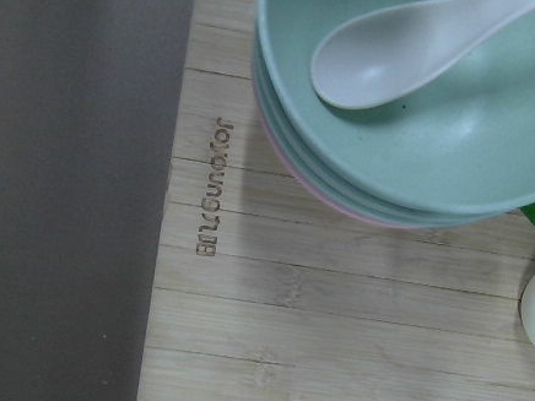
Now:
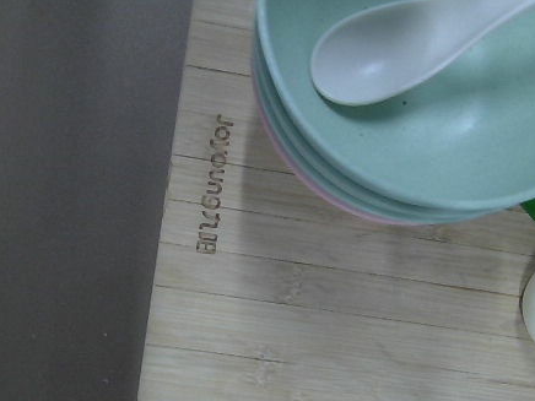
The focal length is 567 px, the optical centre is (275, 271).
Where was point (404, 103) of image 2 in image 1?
[403, 107]
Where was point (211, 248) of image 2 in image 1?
[211, 250]
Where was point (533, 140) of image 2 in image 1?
[532, 144]
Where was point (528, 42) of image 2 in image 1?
[527, 46]
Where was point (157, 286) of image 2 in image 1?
[157, 288]
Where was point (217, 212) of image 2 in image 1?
[217, 215]
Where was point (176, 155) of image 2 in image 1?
[175, 157]
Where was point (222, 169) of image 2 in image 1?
[222, 172]
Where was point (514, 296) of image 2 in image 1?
[513, 299]
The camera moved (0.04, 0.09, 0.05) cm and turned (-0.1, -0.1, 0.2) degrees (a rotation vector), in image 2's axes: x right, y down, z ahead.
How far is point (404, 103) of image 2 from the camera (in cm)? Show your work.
Same point in image 1: (403, 107)
Lens distortion: small
With the camera's turn undone = (403, 107) rotated by (0.1, 0.1, -0.2) degrees = (404, 105)
Shift in y = 105 - 103 = 2 px, too small to triangulate
Depth ≈ 23.7 cm
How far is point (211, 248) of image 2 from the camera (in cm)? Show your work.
Same point in image 1: (211, 250)
Lens distortion: small
With the camera's turn undone = (211, 250) rotated by (0.1, 0.1, -0.2) degrees = (212, 249)
Shift in x = 212 - 211 = 1 px, too small to triangulate
Depth ≈ 29.2 cm
